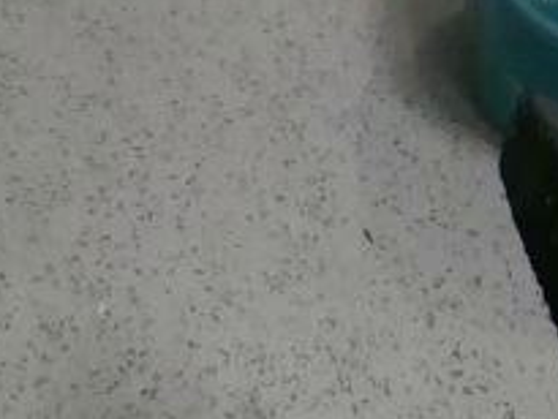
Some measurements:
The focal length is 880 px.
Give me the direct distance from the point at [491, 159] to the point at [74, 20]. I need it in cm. 20.3 centimeters
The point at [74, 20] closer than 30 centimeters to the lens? no
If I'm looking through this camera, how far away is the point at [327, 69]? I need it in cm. 43.4 centimeters
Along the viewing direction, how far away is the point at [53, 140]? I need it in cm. 36.0 centimeters
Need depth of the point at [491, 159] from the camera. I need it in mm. 418 millimeters
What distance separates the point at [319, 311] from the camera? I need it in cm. 33.8 centimeters
